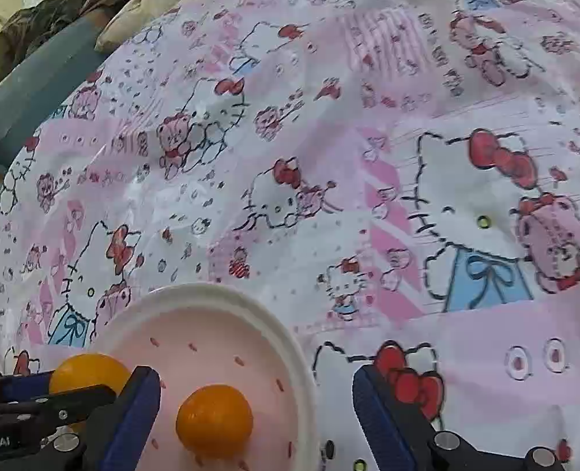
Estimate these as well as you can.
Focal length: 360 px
- What's the depth of pixel (351, 38) in this frame in inches?
- Roughly 12.1 inches.
- What's the depth of pixel (174, 34) in this frame in inches?
- Roughly 20.1 inches.
- What's the depth of pixel (480, 107) in this frame in inches?
- Roughly 9.2 inches.
- What's the depth of pixel (290, 180) in this frame in inches?
- Roughly 10.3 inches.
- What's the depth of pixel (424, 283) in this frame in inches?
- Roughly 7.3 inches.
